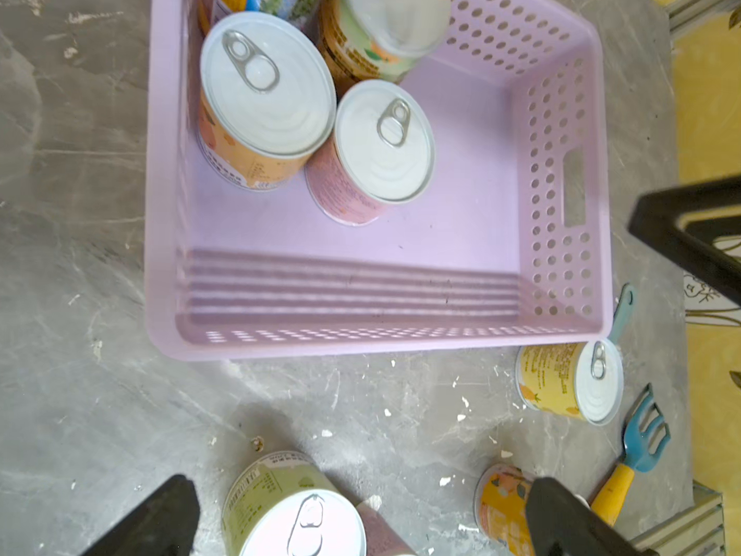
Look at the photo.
the peach-labelled can at pixel column 369, row 171 along-axis offset from the fingertips = 17.1 cm.
the yellow can at pixel column 568, row 378 along-axis offset from the fingertips = 18.6 cm.
the yellow can at pixel column 568, row 378 left/right of gripper = Right.
